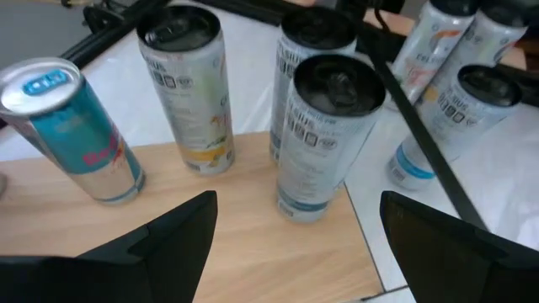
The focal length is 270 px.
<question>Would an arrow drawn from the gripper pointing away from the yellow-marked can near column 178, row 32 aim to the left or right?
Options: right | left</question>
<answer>right</answer>
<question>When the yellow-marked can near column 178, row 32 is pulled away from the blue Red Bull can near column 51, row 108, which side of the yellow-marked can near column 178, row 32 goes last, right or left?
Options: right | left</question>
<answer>left</answer>
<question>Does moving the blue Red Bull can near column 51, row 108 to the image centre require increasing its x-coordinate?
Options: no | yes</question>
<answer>yes</answer>
